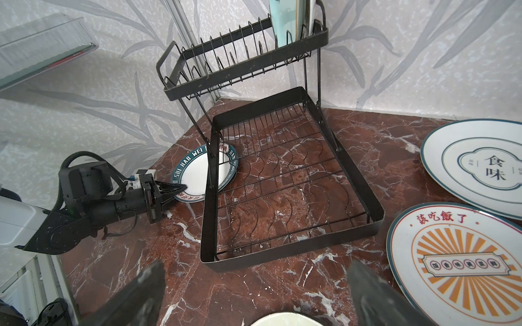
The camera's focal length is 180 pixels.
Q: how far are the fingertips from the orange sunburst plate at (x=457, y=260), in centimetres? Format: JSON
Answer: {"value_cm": 33.1}
